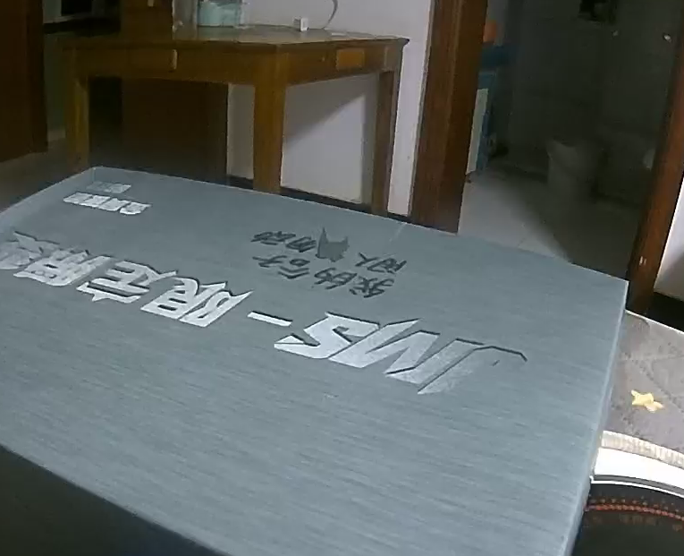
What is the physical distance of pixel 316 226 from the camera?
23.4 cm

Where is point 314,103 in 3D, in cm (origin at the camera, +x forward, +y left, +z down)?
(229.4, 9.5, -61.9)

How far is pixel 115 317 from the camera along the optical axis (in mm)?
178

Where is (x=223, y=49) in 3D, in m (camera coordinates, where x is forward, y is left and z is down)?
(1.498, 0.274, -0.548)

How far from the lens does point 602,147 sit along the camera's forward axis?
3261 millimetres

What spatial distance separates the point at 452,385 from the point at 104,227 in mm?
145

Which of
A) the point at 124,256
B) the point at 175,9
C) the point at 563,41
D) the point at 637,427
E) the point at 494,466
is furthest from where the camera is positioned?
the point at 563,41

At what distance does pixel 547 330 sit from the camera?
179 millimetres

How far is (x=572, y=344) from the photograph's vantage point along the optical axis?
0.173 meters

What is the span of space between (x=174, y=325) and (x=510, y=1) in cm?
365.3

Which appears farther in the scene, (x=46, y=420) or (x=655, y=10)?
(x=655, y=10)

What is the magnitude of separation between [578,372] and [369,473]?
0.067m

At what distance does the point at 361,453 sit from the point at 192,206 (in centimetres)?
14.7

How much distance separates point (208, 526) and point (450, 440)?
5.4 cm

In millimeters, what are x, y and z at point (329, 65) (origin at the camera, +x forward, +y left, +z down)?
(1661, 31, -551)

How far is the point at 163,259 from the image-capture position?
210mm

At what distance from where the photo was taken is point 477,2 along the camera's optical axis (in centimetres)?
204.0

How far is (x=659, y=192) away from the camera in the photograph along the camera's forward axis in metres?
1.797

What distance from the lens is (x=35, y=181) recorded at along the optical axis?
3.023 m

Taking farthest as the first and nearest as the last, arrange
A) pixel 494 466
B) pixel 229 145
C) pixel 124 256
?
pixel 229 145 > pixel 124 256 > pixel 494 466

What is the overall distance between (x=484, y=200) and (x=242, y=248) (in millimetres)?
2868

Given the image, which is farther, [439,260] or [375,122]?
[375,122]
